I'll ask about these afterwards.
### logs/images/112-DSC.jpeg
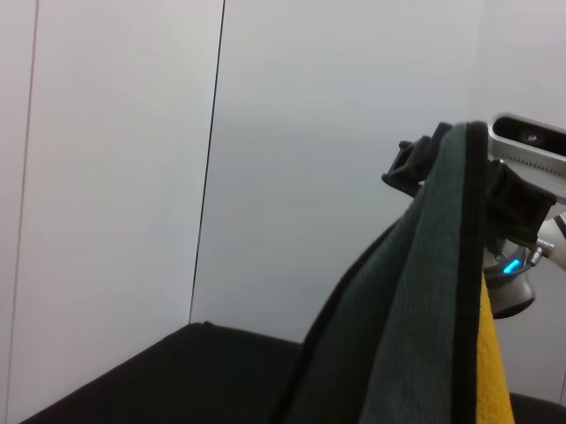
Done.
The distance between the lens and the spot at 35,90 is 50.6 centimeters.
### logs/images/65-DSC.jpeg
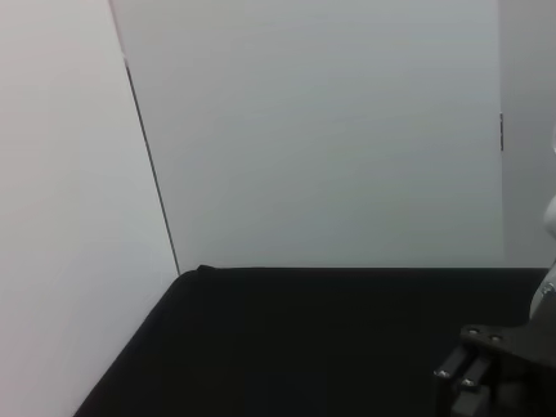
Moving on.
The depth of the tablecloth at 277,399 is 70.6 centimeters.
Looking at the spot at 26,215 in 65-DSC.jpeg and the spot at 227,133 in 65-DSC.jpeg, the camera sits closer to the spot at 26,215 in 65-DSC.jpeg.
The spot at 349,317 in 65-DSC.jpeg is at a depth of 80.6 centimeters.
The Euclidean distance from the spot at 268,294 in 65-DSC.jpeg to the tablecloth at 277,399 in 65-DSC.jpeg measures 18.3 centimeters.
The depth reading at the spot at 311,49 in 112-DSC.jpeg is 82.6 centimeters.
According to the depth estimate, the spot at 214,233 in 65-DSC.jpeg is 91.7 centimeters from the camera.
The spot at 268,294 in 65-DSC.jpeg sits 87.1 centimeters from the camera.
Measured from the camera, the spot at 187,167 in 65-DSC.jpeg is 88.7 centimeters away.
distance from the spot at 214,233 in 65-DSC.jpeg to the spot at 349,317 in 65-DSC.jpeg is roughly 20.3 centimeters
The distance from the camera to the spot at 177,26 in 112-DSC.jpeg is 72.4 centimeters.
